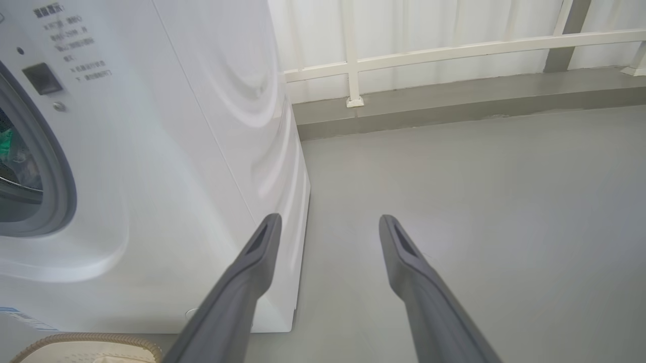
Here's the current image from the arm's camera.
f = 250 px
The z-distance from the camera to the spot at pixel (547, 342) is 34.3 cm.
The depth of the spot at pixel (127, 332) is 45.1 cm.
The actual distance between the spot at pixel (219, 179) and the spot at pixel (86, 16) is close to 14.6 cm.
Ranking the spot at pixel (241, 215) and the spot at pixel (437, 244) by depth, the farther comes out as the spot at pixel (437, 244).
